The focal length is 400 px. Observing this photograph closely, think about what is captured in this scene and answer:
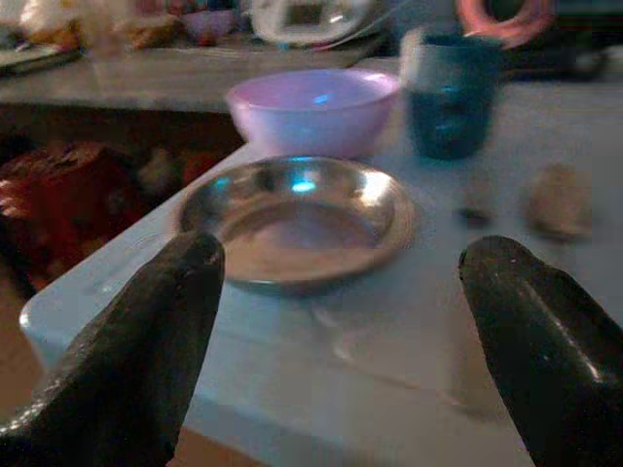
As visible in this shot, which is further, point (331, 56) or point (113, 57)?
point (113, 57)

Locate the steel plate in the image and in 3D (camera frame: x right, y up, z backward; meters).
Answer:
(297, 220), at (-0.009, 0.006, -0.258)

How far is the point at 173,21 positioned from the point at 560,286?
113.7 cm

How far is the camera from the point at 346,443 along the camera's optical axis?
0.454 ft

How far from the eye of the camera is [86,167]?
990mm

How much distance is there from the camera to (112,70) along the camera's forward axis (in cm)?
80.3

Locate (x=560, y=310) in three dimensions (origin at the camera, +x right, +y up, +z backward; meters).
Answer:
(0.042, -0.014, -0.067)

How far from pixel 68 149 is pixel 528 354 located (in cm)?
124.0

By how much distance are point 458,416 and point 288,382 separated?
2.58 inches

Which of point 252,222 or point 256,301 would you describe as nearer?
point 256,301

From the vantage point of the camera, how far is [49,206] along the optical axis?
37.57 inches

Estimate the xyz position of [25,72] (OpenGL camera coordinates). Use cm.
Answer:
(-60.8, 33.6, -83.6)

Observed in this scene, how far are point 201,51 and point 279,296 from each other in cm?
85.6

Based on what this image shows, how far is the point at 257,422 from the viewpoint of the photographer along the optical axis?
14.7 centimetres

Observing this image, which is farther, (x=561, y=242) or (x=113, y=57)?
(x=113, y=57)

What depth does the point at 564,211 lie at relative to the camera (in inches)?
9.73

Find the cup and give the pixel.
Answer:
[449,92]

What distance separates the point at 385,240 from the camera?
0.22 m

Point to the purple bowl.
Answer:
(313, 109)

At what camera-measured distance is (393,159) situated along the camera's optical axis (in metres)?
0.33
